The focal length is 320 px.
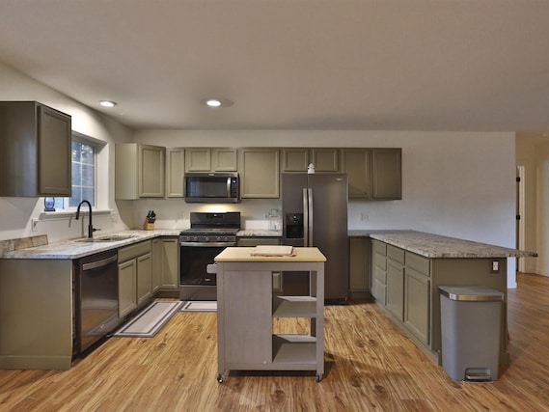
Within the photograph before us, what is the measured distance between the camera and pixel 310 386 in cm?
224

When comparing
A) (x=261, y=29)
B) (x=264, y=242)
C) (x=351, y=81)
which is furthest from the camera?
(x=264, y=242)

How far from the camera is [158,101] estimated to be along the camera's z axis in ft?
11.4

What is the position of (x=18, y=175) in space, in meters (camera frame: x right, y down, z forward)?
(-2.02, -0.24, 2.50)

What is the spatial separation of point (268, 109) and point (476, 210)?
143 inches

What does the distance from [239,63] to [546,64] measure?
2.44 m

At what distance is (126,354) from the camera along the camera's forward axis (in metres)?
2.75

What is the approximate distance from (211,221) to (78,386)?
108 inches

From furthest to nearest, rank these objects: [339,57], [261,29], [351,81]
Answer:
[351,81]
[339,57]
[261,29]

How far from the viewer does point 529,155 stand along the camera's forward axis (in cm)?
577

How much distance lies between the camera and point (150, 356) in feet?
8.90

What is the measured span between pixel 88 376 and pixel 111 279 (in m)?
0.90

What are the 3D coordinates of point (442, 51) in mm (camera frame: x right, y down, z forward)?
(1223, -1125, 2288)

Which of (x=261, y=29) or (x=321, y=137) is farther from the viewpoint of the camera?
(x=321, y=137)

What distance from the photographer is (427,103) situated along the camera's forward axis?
138 inches

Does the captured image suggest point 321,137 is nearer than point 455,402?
No

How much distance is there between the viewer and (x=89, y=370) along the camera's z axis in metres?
2.50

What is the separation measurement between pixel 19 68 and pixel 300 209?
10.1 feet

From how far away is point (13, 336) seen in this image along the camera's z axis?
2492 mm

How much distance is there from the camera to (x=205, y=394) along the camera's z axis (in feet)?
7.10

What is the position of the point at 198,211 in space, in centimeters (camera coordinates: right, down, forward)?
(-117, 9, 484)

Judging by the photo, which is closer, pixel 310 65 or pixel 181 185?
pixel 310 65

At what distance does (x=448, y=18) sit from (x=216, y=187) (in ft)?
10.8
